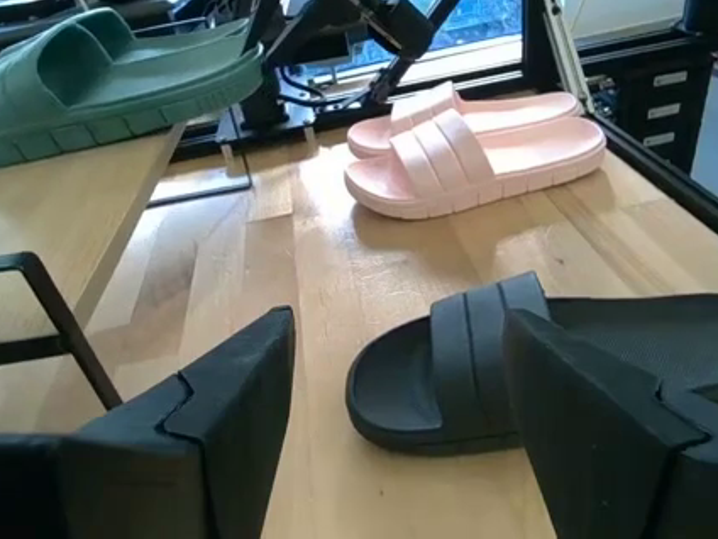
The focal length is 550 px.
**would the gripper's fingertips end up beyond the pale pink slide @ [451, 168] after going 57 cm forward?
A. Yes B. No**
A. Yes

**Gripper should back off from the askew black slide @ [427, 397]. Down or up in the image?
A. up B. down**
A. up

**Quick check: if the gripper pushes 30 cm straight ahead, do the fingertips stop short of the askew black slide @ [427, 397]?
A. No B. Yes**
A. No

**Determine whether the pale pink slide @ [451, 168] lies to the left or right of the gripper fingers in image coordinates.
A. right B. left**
A. right

